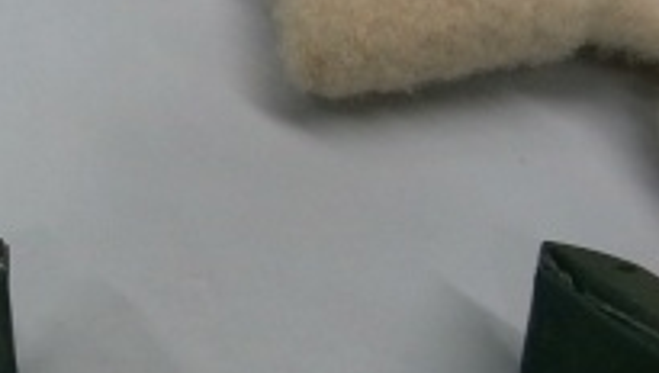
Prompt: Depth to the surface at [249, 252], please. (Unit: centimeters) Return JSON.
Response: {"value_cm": 11.4}

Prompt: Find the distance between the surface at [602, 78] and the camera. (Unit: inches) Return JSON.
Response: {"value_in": 5.8}

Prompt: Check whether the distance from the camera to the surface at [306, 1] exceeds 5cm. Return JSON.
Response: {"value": true}

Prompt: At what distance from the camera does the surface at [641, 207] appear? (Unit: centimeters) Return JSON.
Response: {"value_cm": 13.1}

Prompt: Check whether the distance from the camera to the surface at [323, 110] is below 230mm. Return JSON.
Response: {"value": true}

